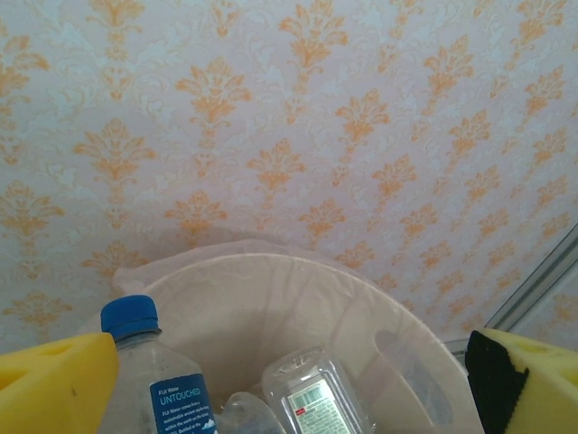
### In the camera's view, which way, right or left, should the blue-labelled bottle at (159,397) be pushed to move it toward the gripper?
Right

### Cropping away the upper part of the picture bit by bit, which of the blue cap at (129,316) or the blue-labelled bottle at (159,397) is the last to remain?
The blue-labelled bottle

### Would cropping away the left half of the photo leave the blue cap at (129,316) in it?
No

